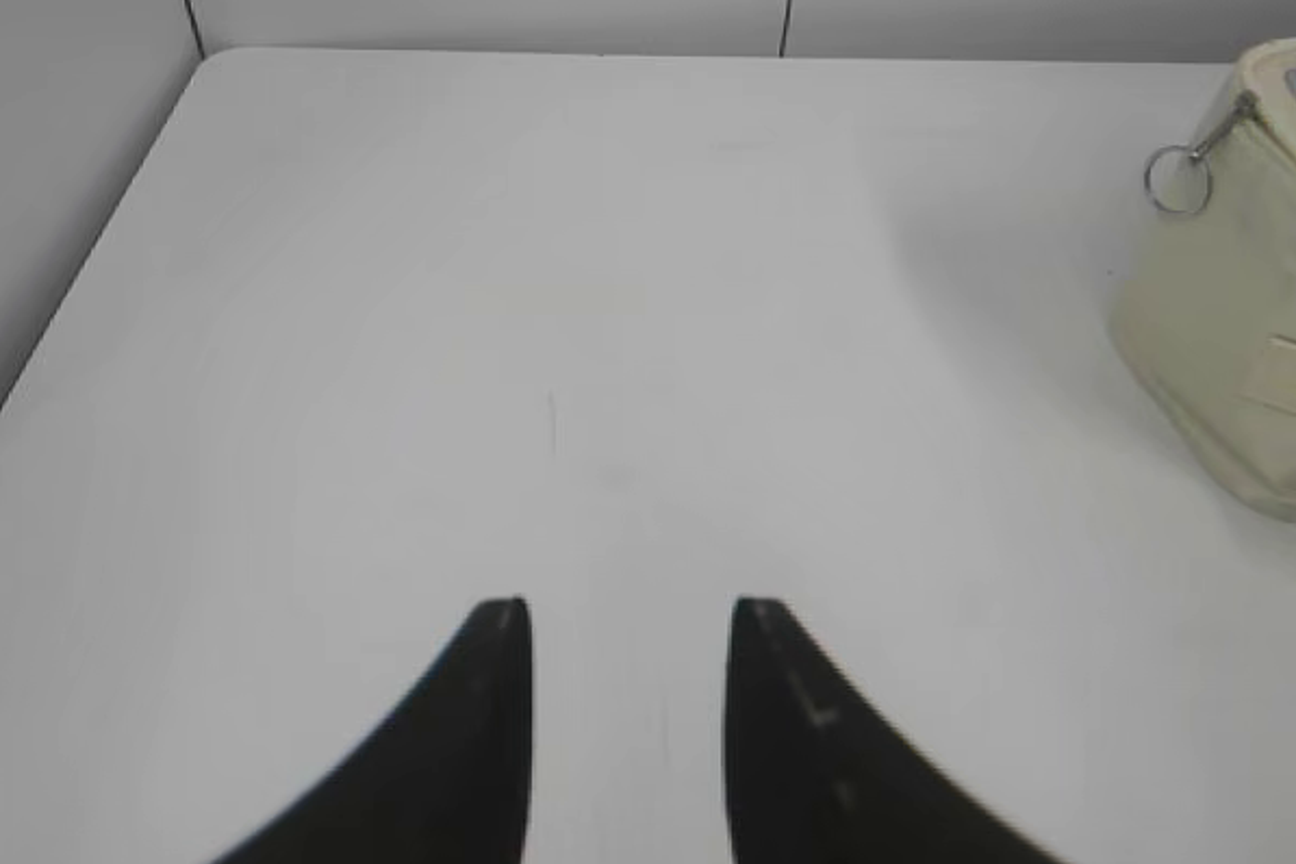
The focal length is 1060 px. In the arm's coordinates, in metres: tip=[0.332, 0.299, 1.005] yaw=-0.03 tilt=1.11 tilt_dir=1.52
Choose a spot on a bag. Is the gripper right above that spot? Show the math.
Bag: at (1234, 313)
Going straight down, the gripper lands: below the image
Error right in the image ≈ 0.253 m
Error up in the image ≈ 0.256 m
Image right, in the arm's axes = (cos(yaw), sin(yaw)) = (cos(-0.03), sin(-0.03)) = (1.000, -0.030)
Image up, in the arm's axes = (-sin(yaw), cos(yaw)) = (0.030, 1.000)
Move = error right × image right + error up × image up = 0.253 × (1.000, -0.030) + 0.256 × (0.030, 1.000) = (0.261, 0.248) m
New position = tip + move = (0.332, 0.299) + (0.261, 0.248) = (0.593, 0.547) m
Length of the move = √(0.261² + 0.248²) = 0.360 m
Lined up (within 0.02 m)? 0.360 ≥ 0.02, so no
